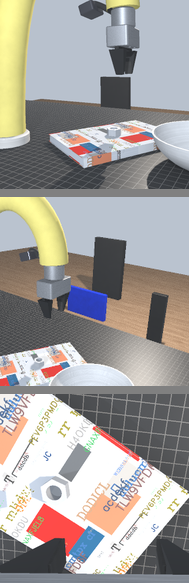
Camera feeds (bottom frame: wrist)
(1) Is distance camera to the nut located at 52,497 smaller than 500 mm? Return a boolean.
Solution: true
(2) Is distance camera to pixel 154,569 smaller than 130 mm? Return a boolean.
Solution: false
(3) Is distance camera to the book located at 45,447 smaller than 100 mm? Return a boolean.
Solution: false
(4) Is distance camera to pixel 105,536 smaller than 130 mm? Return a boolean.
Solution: false
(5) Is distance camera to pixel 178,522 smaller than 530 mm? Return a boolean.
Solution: true
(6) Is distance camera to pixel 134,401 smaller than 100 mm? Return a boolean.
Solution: false
